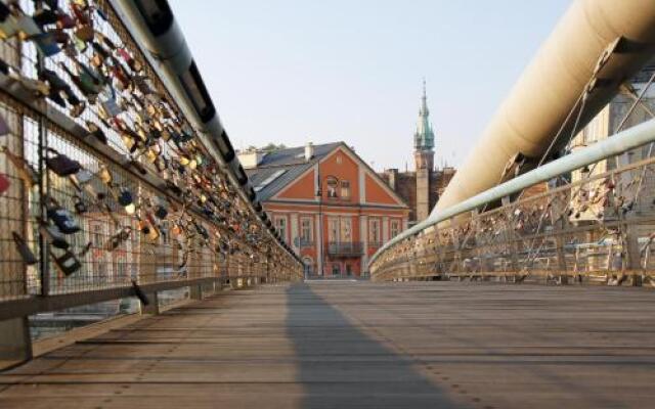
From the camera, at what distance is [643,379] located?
8.88 feet

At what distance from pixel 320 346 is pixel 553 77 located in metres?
11.0

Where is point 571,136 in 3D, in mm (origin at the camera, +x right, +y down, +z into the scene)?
(3611, -1007, 14422)

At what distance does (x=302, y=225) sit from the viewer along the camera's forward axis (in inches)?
2901

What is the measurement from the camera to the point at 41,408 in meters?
2.31

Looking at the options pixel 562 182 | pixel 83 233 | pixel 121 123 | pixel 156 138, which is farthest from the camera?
pixel 562 182

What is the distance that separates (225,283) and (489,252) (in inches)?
133

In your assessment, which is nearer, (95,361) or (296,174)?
(95,361)

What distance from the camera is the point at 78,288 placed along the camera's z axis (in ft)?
12.5

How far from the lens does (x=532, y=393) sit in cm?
250

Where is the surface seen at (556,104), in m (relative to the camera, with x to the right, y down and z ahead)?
(3.36, -1.46, 14.31)

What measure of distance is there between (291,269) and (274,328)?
2842 cm

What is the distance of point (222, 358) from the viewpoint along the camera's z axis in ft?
10.7

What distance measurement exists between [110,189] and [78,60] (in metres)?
0.78

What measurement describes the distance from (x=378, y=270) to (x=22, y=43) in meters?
26.5

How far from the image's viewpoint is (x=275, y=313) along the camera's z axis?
5.74 m

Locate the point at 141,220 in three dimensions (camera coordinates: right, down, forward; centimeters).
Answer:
(-100, 8, 522)

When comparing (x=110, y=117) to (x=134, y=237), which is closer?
(x=110, y=117)

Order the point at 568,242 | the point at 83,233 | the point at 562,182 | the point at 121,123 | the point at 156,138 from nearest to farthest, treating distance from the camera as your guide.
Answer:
the point at 83,233 < the point at 121,123 < the point at 156,138 < the point at 568,242 < the point at 562,182

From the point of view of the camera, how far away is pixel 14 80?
2998 mm

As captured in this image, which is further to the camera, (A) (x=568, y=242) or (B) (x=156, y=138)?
(A) (x=568, y=242)

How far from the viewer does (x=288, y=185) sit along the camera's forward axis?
71688mm

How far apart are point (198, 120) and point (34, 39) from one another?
3849mm
